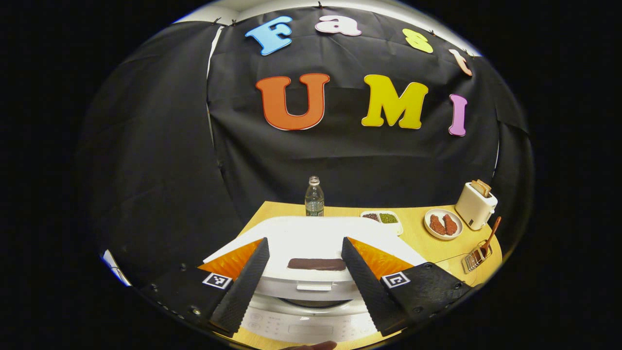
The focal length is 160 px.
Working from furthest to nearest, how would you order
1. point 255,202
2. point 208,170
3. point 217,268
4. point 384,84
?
point 255,202, point 208,170, point 384,84, point 217,268

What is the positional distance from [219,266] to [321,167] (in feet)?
2.19

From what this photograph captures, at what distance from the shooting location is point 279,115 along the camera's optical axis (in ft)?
2.04

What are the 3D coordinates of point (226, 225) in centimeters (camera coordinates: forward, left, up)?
(78.9, 50.0, -32.1)

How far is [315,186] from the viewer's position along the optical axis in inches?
17.65

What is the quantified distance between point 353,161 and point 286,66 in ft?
1.93

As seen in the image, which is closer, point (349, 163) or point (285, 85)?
point (285, 85)

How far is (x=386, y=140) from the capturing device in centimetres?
64.3

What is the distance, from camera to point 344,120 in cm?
61.9

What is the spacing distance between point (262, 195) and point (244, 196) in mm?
120

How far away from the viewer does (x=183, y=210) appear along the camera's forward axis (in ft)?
1.75

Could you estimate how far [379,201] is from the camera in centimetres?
79.0

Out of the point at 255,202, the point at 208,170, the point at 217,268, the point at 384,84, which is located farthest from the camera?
the point at 255,202

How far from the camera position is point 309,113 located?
0.61m

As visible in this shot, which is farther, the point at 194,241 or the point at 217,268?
the point at 194,241

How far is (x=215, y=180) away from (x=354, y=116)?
76.3cm

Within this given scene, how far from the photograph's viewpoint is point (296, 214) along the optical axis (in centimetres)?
62.8

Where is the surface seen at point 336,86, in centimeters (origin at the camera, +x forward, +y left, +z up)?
(54.3, -11.0, 43.4)

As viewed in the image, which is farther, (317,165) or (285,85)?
(317,165)

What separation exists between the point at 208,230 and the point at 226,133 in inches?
23.19

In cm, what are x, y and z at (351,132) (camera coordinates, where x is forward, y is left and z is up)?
(64.3, -18.0, 22.7)

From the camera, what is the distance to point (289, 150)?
27.24 inches

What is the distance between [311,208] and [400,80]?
0.72m
